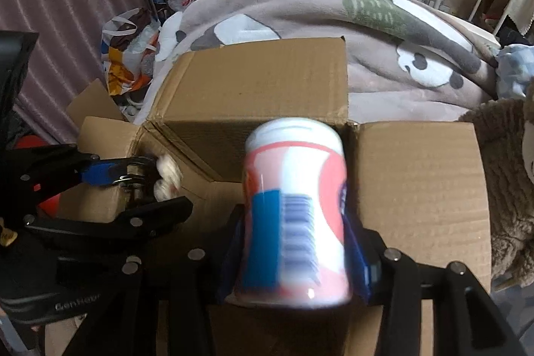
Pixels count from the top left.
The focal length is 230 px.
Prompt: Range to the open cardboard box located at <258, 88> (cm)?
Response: Roughly 16.6 centimetres.

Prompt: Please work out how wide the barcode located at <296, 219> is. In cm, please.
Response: Probably around 1.2 centimetres.

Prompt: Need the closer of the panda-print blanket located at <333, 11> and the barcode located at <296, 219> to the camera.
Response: The nearer one is the barcode.

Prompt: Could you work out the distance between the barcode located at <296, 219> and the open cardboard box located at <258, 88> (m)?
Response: Straight line: 0.112 metres.

